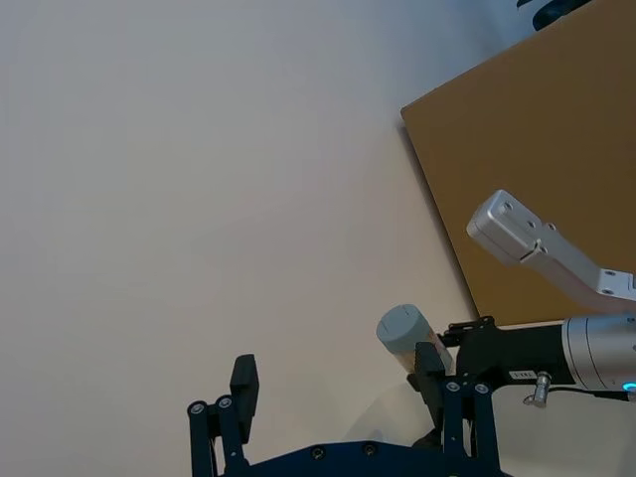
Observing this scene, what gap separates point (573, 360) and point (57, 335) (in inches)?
16.82

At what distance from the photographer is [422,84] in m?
1.030

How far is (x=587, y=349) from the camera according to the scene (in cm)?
29.1

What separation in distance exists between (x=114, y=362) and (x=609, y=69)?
32.07 inches

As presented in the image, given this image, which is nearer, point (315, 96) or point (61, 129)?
point (61, 129)

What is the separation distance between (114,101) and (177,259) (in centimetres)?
18.4

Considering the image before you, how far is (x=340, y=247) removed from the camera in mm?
637

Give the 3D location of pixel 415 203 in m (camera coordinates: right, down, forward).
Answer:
(0.209, -0.064, 0.853)

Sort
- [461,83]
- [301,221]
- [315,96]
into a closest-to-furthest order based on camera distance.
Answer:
[301,221], [315,96], [461,83]

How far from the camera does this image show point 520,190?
0.769 m

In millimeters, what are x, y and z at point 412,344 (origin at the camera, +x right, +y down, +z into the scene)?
(89, 107, 375)

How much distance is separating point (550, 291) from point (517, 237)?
25.76 inches

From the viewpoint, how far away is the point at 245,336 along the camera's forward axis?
0.473 metres

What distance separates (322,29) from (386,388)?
2.119 feet

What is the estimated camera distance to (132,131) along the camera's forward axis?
1.408ft

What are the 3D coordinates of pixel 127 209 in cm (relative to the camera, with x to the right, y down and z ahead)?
(-20.2, -2.5, 41.0)

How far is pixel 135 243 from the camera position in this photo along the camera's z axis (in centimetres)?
40.8

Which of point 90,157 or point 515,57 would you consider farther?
point 515,57

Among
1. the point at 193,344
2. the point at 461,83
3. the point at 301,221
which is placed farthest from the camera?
the point at 461,83

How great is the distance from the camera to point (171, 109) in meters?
0.468

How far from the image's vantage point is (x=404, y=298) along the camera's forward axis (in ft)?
2.400

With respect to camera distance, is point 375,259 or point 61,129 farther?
point 375,259

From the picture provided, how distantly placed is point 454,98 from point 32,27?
0.679 meters
